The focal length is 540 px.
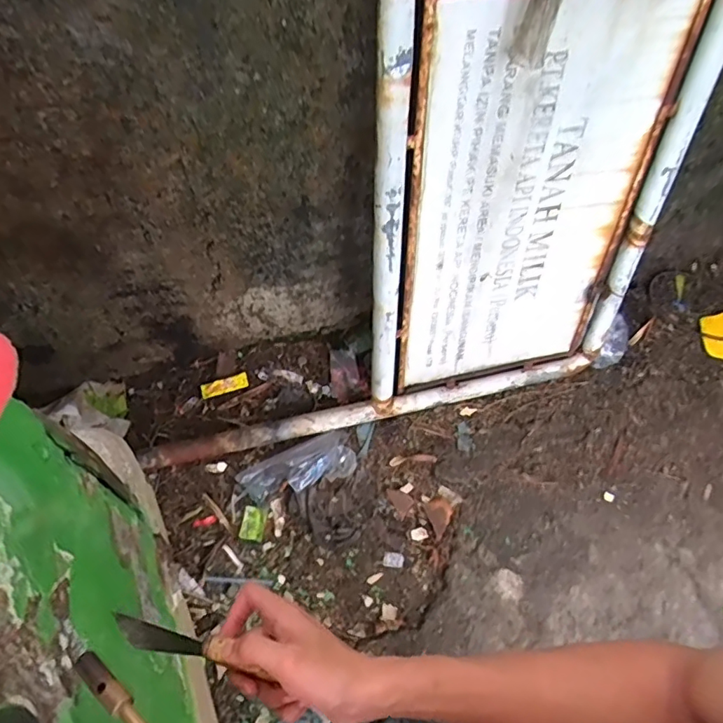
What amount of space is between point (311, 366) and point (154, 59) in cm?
85.4

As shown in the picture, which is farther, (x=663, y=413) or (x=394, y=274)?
(x=663, y=413)

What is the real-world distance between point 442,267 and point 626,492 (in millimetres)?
795

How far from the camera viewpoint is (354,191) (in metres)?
1.115

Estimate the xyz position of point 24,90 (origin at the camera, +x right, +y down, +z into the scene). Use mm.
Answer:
(-504, -404, 801)

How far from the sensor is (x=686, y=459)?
4.547ft

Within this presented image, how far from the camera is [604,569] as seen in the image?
133.0 centimetres

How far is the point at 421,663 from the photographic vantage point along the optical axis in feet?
1.297

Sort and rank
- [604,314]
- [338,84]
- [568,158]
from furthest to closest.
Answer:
[604,314]
[568,158]
[338,84]

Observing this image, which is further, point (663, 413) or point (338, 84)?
point (663, 413)

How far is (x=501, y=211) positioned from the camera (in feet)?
3.645

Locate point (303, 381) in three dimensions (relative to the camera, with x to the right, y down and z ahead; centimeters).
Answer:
(-15.9, 5.4, 146.1)

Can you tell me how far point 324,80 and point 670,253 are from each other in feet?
4.003

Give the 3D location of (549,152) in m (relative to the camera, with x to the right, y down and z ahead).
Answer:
(0.367, -0.408, 1.047)

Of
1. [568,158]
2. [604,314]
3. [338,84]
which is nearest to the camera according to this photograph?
[338,84]

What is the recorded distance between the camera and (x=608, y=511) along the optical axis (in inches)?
54.30

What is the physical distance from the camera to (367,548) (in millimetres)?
1318

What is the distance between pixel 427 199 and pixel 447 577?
0.870 metres

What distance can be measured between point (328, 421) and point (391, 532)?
320 millimetres

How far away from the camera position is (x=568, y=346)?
1.451 m

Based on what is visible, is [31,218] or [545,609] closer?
[31,218]

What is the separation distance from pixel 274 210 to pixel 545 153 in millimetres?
551

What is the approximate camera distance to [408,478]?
4.554 feet
